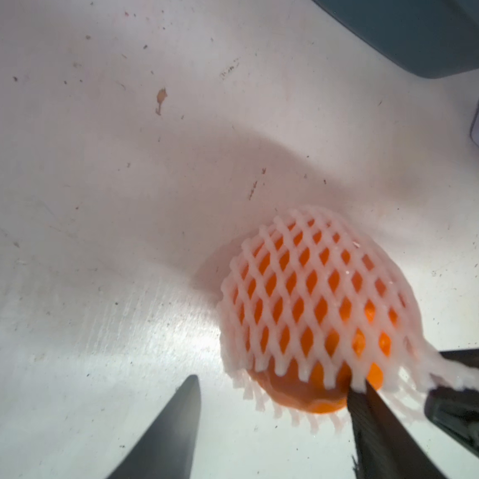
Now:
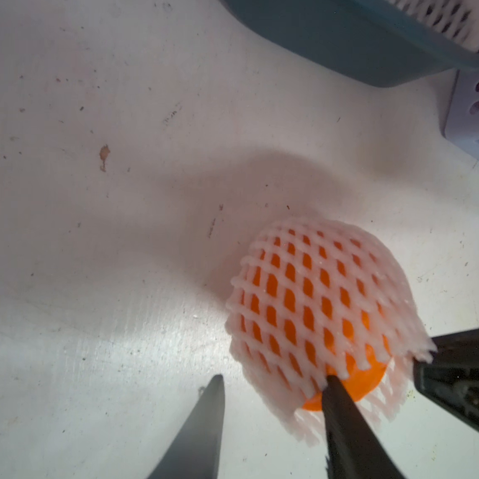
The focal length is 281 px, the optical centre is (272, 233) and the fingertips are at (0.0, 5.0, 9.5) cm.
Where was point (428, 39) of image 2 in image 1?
out of view
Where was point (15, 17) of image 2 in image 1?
out of view
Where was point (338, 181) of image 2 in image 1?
[372, 163]
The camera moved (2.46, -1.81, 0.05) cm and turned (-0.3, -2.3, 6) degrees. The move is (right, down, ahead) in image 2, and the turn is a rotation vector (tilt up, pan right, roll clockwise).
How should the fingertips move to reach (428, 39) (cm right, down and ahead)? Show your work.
Match in image 1: out of view, so can't triangulate
Depth ≈ 10.5 cm
Right of the camera ≈ 5.8 cm
Down from the camera ≈ -6.8 cm
From the fingertips = (right, down, depth) - fingertips = (5.8, -6.8, 10.5) - (0.0, 5.0, 9.5) = (5.8, -11.8, 1.0) cm
Is that point where the fingertips would close? no
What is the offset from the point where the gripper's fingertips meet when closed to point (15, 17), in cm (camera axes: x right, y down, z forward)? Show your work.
Match in image 1: out of view, so can't triangulate
Depth ≈ 10.6 cm
Right of the camera ≈ -9.8 cm
Down from the camera ≈ -7.7 cm
From the fingertips = (right, down, depth) - fingertips = (-9.8, -7.7, 10.6) - (0.0, 5.0, 9.5) = (-9.8, -12.7, 1.1) cm
Is that point where the fingertips would close? no
